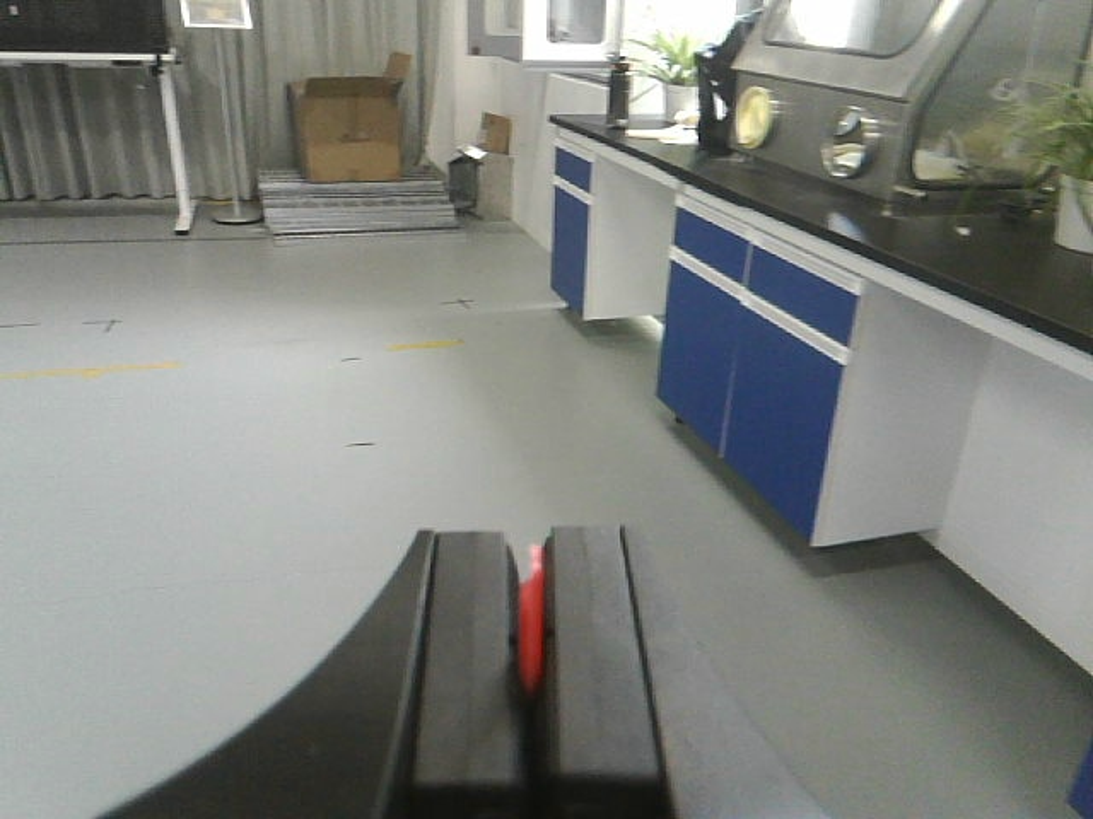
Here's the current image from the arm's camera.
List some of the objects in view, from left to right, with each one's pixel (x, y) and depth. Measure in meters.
- stacked gray panel: [292, 207]; 4.183 m
- cardboard box: [494, 137]; 4.573 m
- blue and white cabinet: [572, 197]; 2.971 m
- black bottle: [619, 79]; 2.681 m
- green potted plant: [668, 58]; 2.804 m
- round silver gauge: [757, 110]; 2.088 m
- blue and white cabinet: [803, 376]; 1.739 m
- round silver gauge: [851, 144]; 1.760 m
- gray machine: [883, 99]; 1.672 m
- green potted plant: [1054, 130]; 1.500 m

